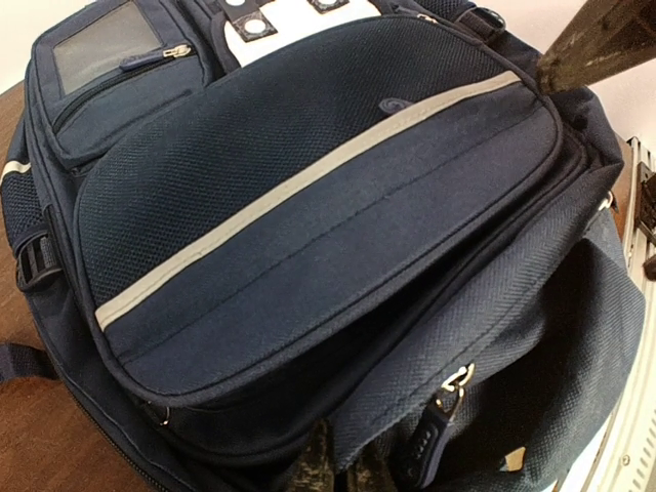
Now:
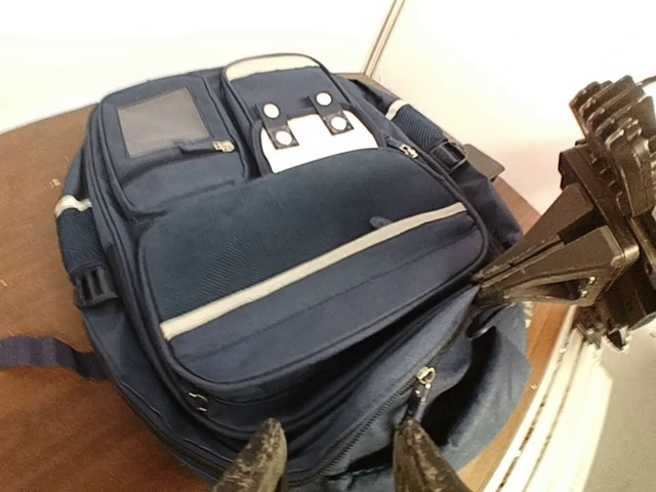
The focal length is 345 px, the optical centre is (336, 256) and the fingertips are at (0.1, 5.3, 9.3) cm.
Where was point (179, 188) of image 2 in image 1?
[122, 116]
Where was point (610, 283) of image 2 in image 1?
out of view
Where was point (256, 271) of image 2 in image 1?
[216, 208]
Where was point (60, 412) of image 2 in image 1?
[46, 426]
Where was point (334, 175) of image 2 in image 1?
[322, 55]
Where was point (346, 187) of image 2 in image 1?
[340, 66]
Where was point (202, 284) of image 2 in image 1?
[144, 242]
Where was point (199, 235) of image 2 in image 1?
[141, 171]
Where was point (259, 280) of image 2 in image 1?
[220, 221]
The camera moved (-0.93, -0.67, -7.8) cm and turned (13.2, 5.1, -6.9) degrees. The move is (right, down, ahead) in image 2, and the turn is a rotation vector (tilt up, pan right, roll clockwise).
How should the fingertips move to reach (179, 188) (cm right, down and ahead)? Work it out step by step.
Same point in image 1: (122, 116)
Lens distortion: too large to triangulate
Estimated depth: about 24.4 cm
Right of the camera: about -12.1 cm
Down from the camera: about -5.3 cm
From the fingertips = (right, down, depth) - fingertips = (-12.1, -5.3, 24.4) - (0.1, 5.3, 9.3) = (-12.2, -10.6, 15.1) cm
If I closed now, would that point be between the fingertips? no
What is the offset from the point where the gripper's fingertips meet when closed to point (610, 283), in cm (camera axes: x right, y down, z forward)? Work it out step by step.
Same point in image 1: out of view, so can't triangulate
Estimated depth: about 14.2 cm
Right of the camera: about 14.5 cm
Down from the camera: about 1.4 cm
From the fingertips = (right, down, depth) - fingertips = (14.5, 1.4, 14.2) - (0.1, 5.3, 9.3) = (14.4, -3.9, 4.9) cm
If I closed now, would that point be between the fingertips? no
